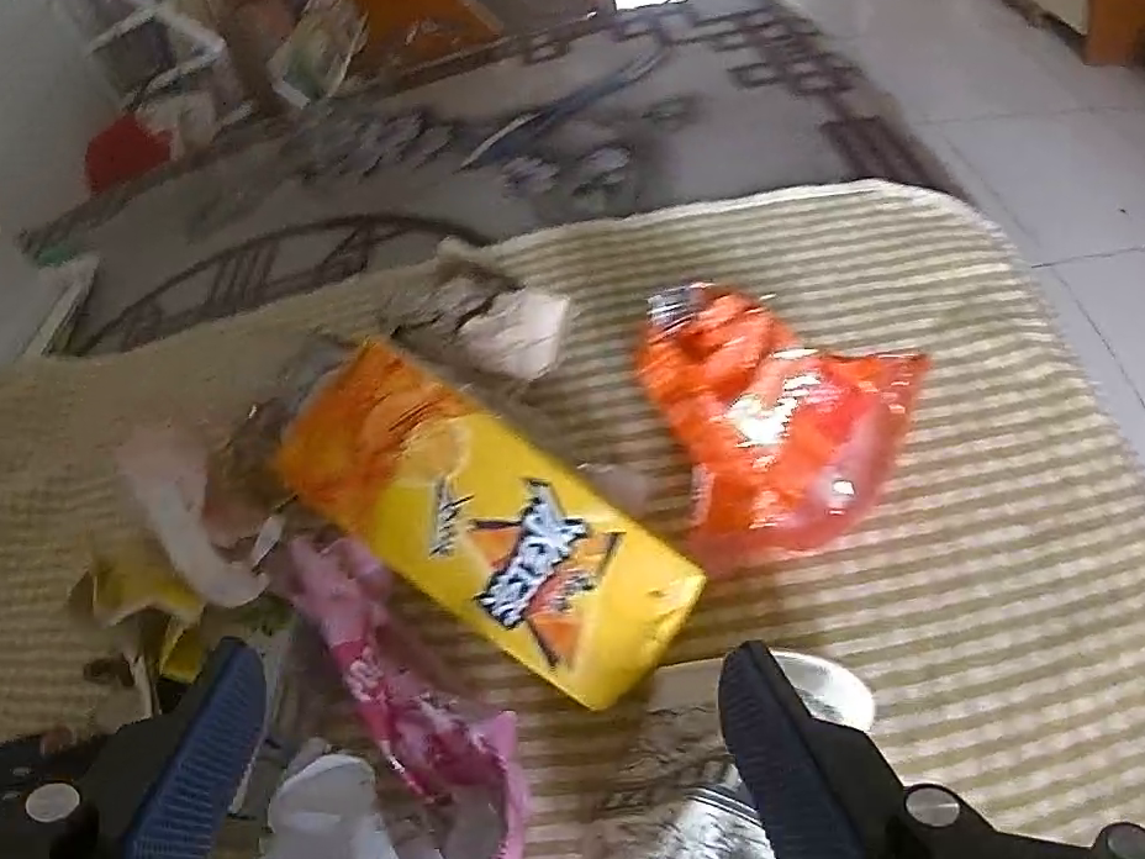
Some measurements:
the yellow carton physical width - 0.055 m
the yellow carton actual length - 0.136 m
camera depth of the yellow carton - 0.235 m
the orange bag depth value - 0.251 m
